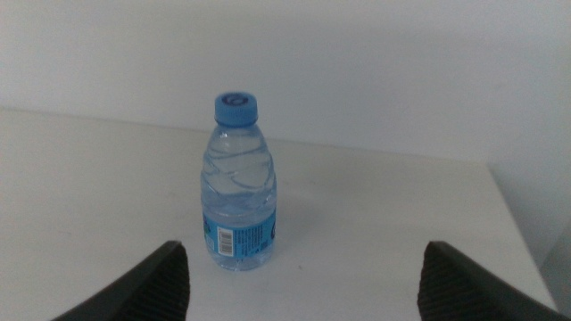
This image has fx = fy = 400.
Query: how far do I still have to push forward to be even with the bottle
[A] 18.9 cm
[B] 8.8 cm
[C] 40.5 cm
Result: A
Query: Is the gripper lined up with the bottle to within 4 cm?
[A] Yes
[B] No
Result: B
